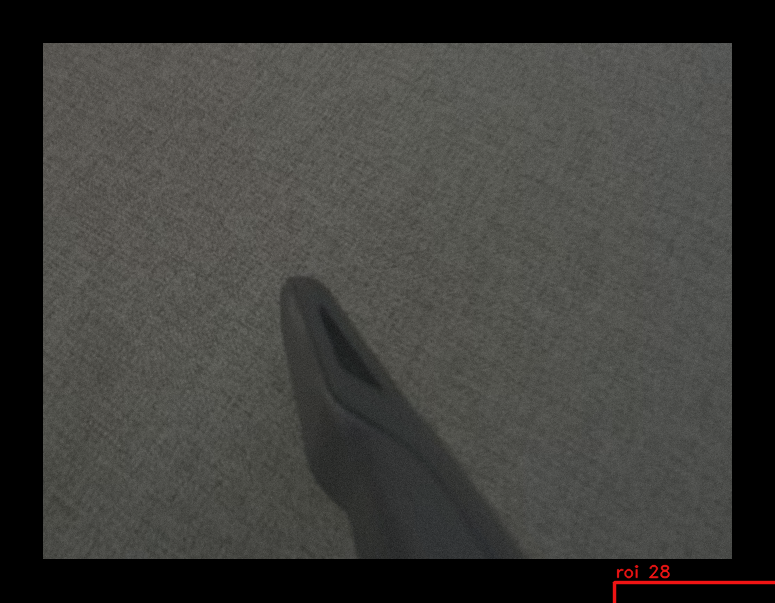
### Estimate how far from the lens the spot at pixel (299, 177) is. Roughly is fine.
163 millimeters

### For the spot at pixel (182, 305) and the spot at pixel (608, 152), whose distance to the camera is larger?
The spot at pixel (608, 152)

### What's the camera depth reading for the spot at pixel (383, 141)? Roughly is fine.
174 millimeters

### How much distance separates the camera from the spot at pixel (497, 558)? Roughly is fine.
74 millimeters

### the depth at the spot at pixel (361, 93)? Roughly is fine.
179 millimeters

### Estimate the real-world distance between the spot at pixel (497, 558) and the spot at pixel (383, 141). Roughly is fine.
119 millimeters

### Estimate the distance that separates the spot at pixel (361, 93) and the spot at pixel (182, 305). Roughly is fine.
75 millimeters

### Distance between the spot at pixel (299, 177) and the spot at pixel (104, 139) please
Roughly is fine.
49 millimeters

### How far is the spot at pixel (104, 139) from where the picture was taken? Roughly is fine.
156 millimeters

